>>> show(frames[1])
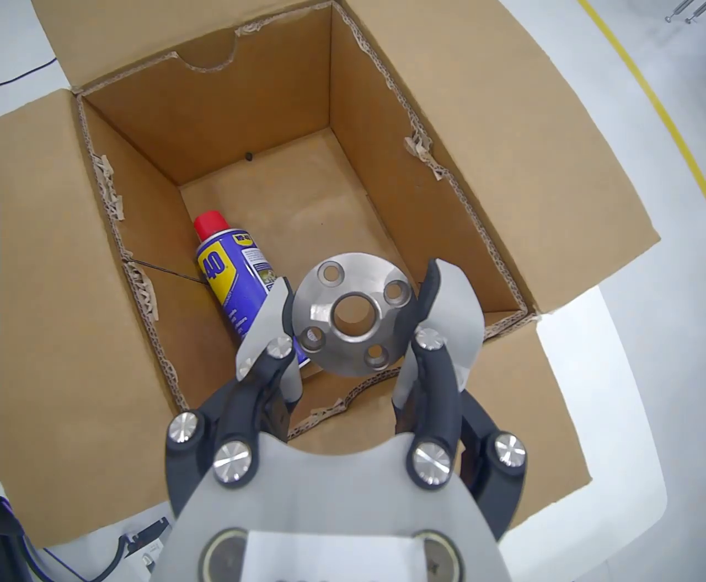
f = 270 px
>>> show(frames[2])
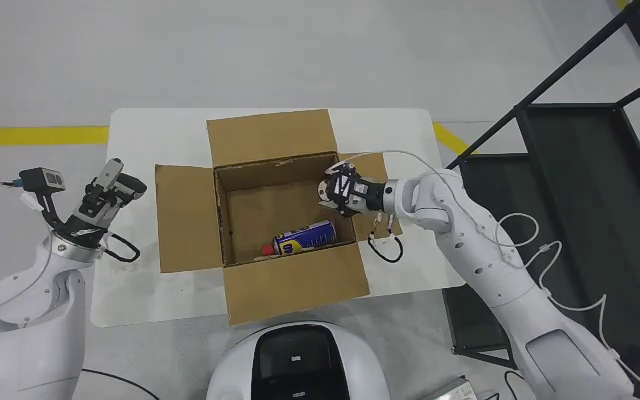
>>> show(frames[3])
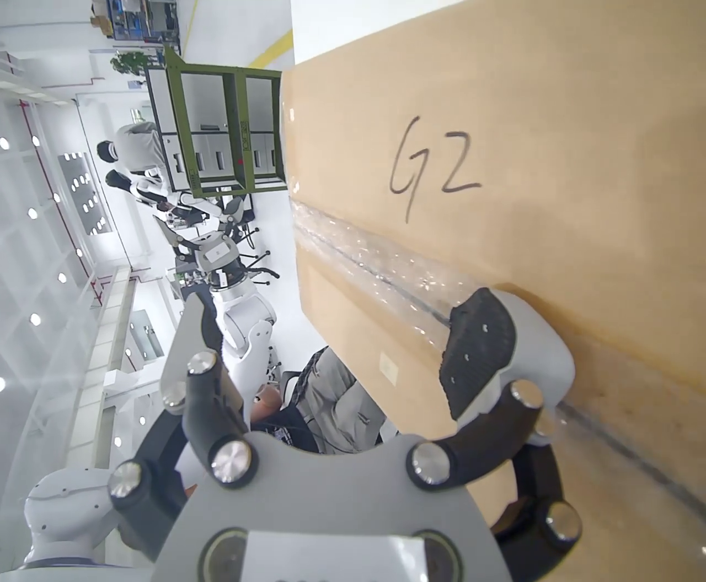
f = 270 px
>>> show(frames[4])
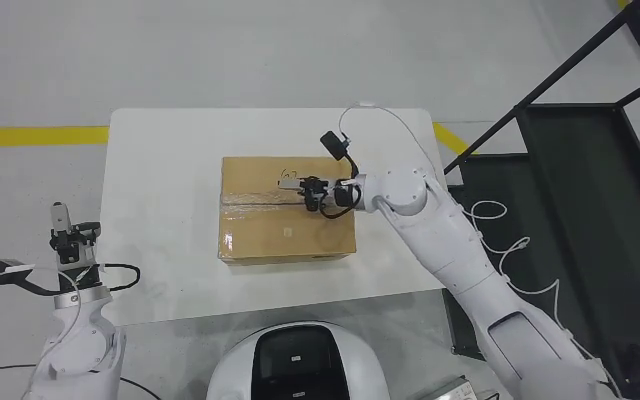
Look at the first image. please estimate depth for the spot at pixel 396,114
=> 209 mm.
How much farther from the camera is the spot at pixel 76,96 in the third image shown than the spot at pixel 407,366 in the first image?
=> 3949 mm.
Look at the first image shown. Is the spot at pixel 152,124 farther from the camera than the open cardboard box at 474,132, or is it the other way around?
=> The spot at pixel 152,124.
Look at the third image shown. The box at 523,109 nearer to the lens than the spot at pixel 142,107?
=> Yes.
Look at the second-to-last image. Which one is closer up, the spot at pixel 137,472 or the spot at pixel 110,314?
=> The spot at pixel 137,472.
